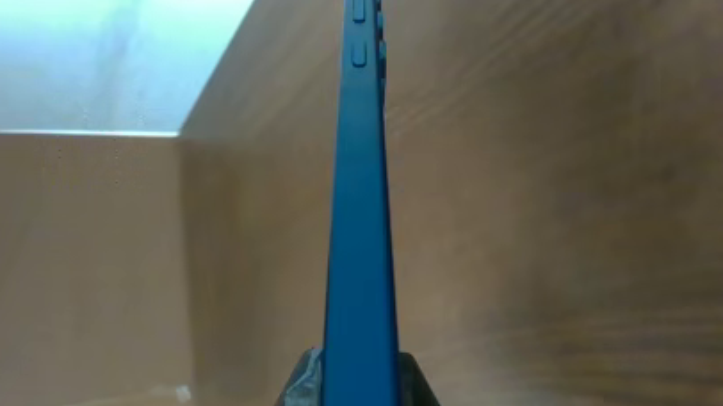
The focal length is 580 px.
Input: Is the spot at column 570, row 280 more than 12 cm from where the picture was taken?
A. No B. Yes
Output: B. Yes
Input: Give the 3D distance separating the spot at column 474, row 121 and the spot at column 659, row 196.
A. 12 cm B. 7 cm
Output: A. 12 cm
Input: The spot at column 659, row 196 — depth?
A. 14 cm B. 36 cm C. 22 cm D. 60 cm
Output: C. 22 cm
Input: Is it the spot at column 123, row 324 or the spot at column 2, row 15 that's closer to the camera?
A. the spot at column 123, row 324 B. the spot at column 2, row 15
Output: B. the spot at column 2, row 15
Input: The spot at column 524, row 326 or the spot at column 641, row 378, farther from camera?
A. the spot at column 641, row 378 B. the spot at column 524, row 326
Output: B. the spot at column 524, row 326
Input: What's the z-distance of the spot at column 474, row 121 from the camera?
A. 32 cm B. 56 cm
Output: A. 32 cm
